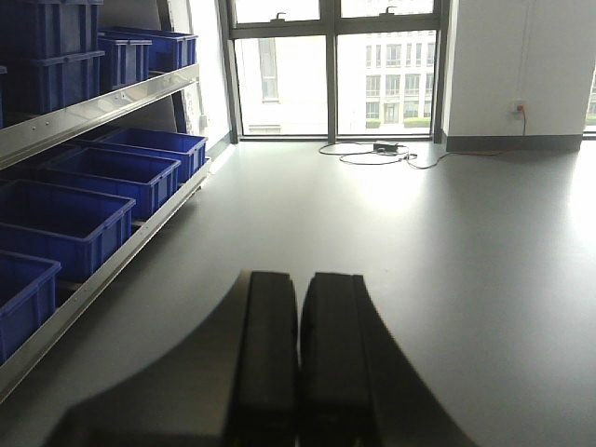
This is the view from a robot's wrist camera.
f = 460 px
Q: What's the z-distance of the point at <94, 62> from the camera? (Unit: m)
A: 1.63 m.
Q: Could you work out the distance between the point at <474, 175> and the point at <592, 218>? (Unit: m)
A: 0.72 m.
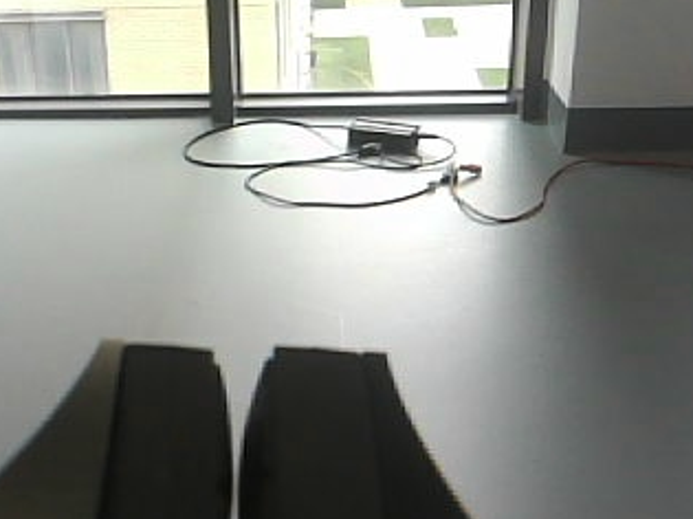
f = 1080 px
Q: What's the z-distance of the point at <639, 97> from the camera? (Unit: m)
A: 2.59 m.
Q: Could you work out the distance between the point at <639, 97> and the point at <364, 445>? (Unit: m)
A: 2.60 m.
